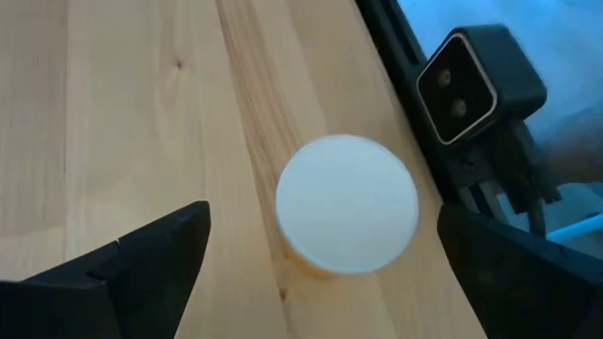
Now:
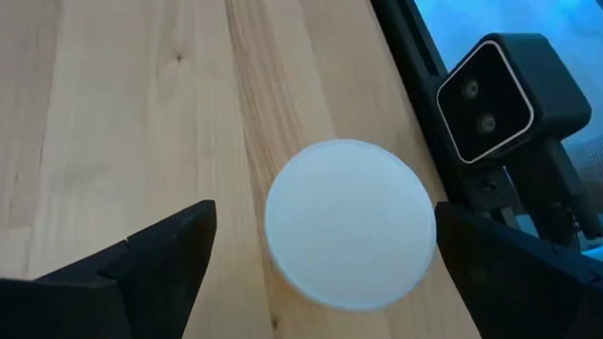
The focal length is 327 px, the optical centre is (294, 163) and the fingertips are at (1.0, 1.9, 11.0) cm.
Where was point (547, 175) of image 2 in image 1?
[513, 151]
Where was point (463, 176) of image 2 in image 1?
[444, 155]
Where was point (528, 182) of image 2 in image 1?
[498, 158]
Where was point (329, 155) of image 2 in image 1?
[327, 150]
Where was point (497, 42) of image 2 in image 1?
[463, 35]
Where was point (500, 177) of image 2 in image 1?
[476, 155]
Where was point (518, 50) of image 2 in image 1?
[481, 41]
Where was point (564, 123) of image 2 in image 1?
[522, 105]
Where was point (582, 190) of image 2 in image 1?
[543, 162]
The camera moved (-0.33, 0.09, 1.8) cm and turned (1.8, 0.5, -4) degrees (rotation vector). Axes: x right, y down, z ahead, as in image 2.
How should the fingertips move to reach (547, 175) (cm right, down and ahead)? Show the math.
In image 1: (513, 151)
Lens distortion: small
With the camera's turn undone = (513, 151) rotated by (-1.8, -0.5, 4) degrees = (509, 176)
Disparity in x = 509 - 547 = -38 px
Pixels from centre = 509 - 294 = 215 px
Depth = (focal length * move right - pixels from centre * move ahead) / disparity = (327 * (-0.33) - 215 * 1.8) / (-38) = (-107.91 - 387) / (-38) = -494.91 / (-38) = 13.0 cm
Right of the camera = (x - centre x) * depth / focal length = (547 - 294) * 13.0 / 327 = 10.1 cm
Down from the camera = (y - centre y) * depth / focal length = (175 - 163) * 13.0 / 327 = 0.5 cm
From the fingertips = (right, down, depth) - fingertips = (10.1, 0.5, 13.0) - (1.0, 1.9, 11.0) = (9.1, -1.4, 2.0) cm
Would the fingertips close on that exact spot? no
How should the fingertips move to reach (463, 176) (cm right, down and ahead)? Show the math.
In image 1: (444, 155)
Lens distortion: small
With the camera's turn undone = (444, 155) rotated by (-1.8, -0.5, 4) degrees = (440, 176)
Disparity in x = 440 - 463 = -23 px
Pixels from centre = 440 - 294 = 146 px
Depth = (focal length * move right - pixels from centre * move ahead) / disparity = (327 * (-0.33) - 146 * 1.8) / (-23) = (-107.91 - 262.8) / (-23) = -370.71 / (-23) = 16.1 cm
Right of the camera = (x - centre x) * depth / focal length = (463 - 294) * 16.1 / 327 = 8.3 cm
Down from the camera = (y - centre y) * depth / focal length = (176 - 163) * 16.1 / 327 = 0.6 cm
From the fingertips = (right, down, depth) - fingertips = (8.3, 0.6, 16.1) - (1.0, 1.9, 11.0) = (7.3, -1.3, 5.1) cm
Would the fingertips close on that exact spot? no
